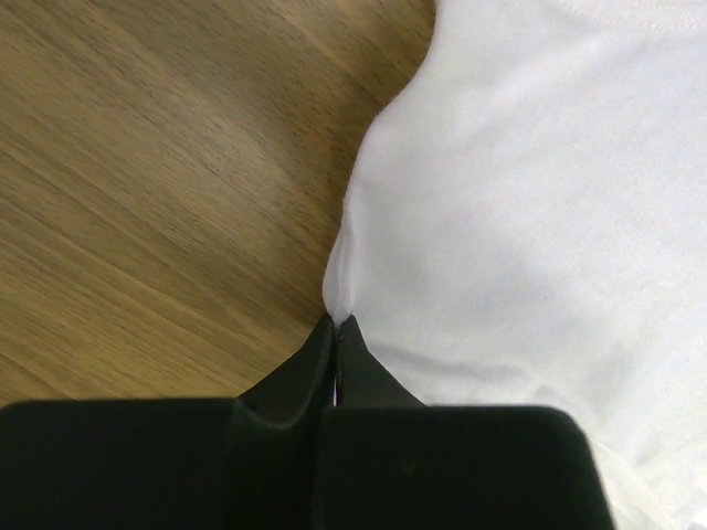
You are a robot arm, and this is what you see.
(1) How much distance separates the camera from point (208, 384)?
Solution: I'd say 165 mm.
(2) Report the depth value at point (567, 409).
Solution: 166 mm or so.
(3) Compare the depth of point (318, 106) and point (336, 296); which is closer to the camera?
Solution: Point (318, 106) is nearer the lens.
